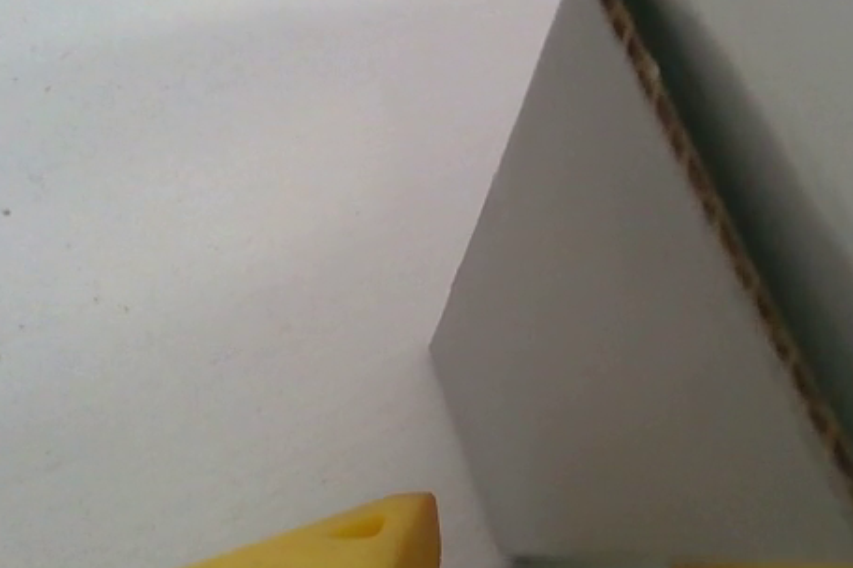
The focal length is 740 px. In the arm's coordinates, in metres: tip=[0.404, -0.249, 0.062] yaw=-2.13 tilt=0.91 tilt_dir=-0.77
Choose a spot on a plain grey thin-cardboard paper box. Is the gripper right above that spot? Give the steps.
Plain grey thin-cardboard paper box: at (809, 380)
Going straight down, the gripper lands at: (534, 533)
Offset right in the image ~ 0.005 m
Offset up in the image ~ 0.007 m
Image right, in the arm's axes = (cos(yaw), sin(yaw)) = (cos(-2.13), sin(-2.13)) = (-0.531, -0.848)
Image up, in the arm's axes = (-sin(yaw), cos(yaw)) = (0.848, -0.531)
Move = offset right * image right + offset up * image up = 0.005 * (-0.531, -0.848) + 0.007 * (0.848, -0.531) = (0.003, -0.008) m
New position = tip + move = (0.404, -0.249) + (0.003, -0.008) = (0.407, -0.257) m
Length of the move = sqrt(0.003**2 + (-0.008)**2) = 0.009 m
Lined up (within 0.02 m)? 0.009 < 0.02, so yes
